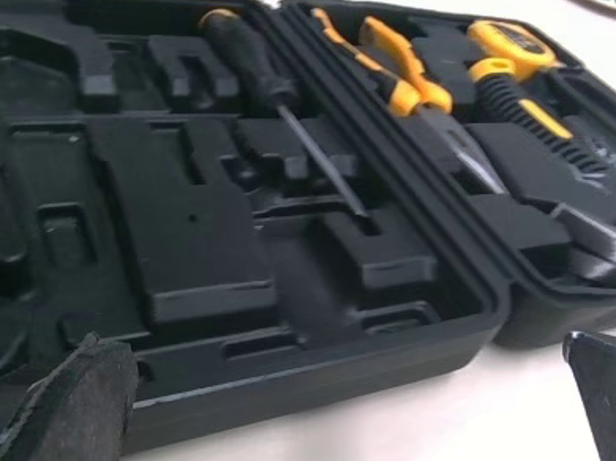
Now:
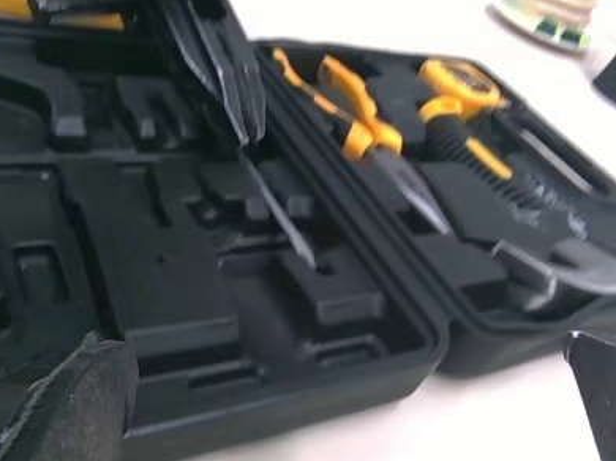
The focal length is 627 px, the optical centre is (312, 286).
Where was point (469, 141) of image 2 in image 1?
[524, 101]
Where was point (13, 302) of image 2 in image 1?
[37, 264]
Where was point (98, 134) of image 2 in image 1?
[129, 94]
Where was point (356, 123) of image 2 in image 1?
[401, 82]
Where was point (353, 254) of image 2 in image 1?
[402, 215]
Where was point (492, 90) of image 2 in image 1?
[545, 51]
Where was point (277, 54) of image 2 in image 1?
[317, 12]
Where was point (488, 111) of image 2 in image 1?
[543, 71]
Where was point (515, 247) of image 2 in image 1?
[577, 210]
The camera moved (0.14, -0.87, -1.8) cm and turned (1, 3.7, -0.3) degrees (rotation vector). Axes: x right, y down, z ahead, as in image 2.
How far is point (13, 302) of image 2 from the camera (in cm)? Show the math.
Match in image 1: (37, 264)
Lens distortion: small
With the camera's turn undone = (37, 264) rotated by (-1, -3.7, 0.3) degrees = (-13, 273)
Disparity in y = 273 − 302 = -29 px
Pixels from centre = 273 − 286 = -13 px
Depth = (focal length × move down − pixels from centre × move ahead) / disparity = (627 × (-0.87) − (-13) × (-1.8)) / (-29) = (-545.49 − 23.4) / (-29) = -568.89 / (-29) = 19.6 cm
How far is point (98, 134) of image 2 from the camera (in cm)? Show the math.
Match in image 1: (129, 94)
Lens distortion: small
With the camera's turn undone = (129, 94) rotated by (-1, -3.7, 0.3) degrees = (86, 101)
Disparity in y = 101 − 134 = -33 px
Pixels from centre = 101 − 286 = -185 px
Depth = (focal length × move down − pixels from centre × move ahead) / disparity = (627 × (-0.87) − (-185) × (-1.8)) / (-33) = (-545.49 − 333) / (-33) = -878.49 / (-33) = 26.6 cm
